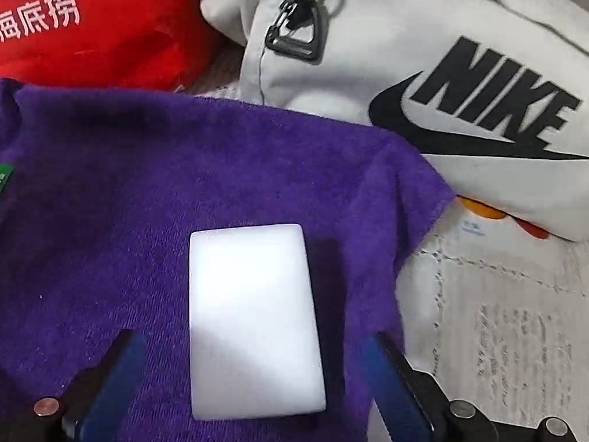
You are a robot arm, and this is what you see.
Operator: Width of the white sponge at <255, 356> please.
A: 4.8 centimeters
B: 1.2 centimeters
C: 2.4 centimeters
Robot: A
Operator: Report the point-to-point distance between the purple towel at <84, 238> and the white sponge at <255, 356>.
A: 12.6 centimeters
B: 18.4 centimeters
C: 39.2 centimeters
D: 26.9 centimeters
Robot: A
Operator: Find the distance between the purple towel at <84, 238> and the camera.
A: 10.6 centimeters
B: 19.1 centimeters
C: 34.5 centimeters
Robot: B
